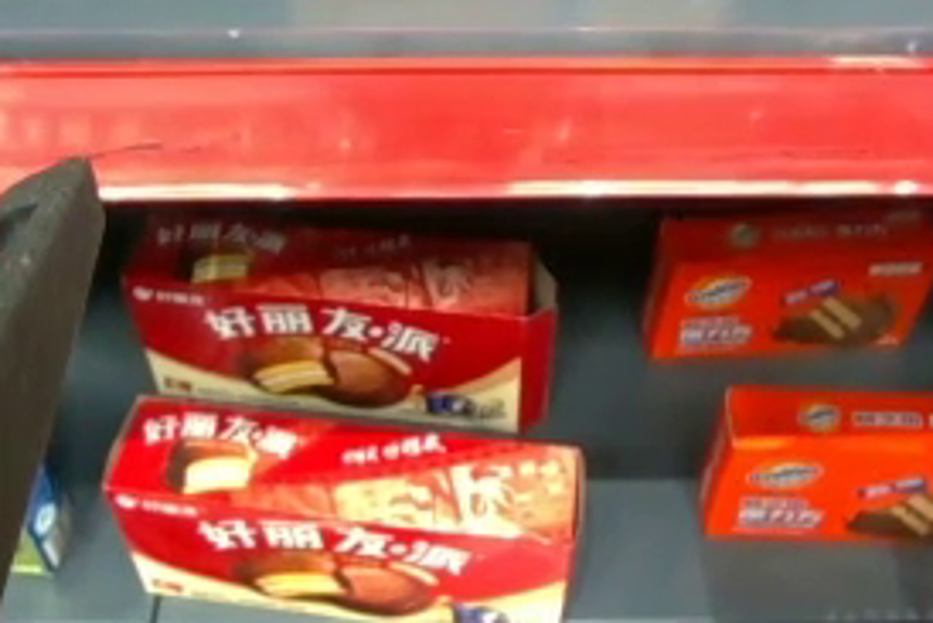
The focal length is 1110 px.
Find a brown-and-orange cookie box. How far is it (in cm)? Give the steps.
Position in the image: (403, 525)
Opposite edges: (108, 489), (574, 547)
Span in pixels = sqrt((574 - 108)**2 + (547 - 489)**2) = 470 px
Physical span ~ 21.9 cm
Distance from the camera = focal length * physical span / span in pixels = 1110 * 21.9 / 470 = 51.7 cm
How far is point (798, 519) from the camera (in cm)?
60.9
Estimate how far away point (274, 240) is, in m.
0.625
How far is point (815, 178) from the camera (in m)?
0.312
